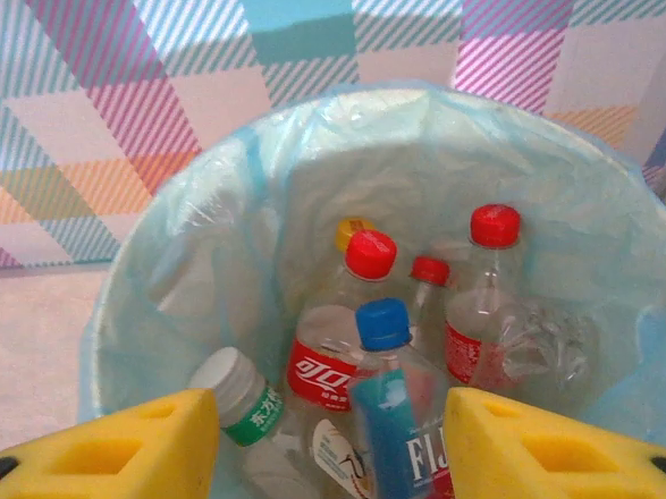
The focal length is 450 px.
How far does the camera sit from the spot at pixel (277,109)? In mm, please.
Approx. 279 mm
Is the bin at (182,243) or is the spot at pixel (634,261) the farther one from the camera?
The bin at (182,243)
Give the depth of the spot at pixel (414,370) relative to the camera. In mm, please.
Approx. 259 mm
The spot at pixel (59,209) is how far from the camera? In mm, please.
Approx. 555 mm
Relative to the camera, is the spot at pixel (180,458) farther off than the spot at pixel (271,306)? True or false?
False
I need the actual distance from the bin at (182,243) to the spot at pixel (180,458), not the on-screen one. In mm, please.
Approx. 196 mm
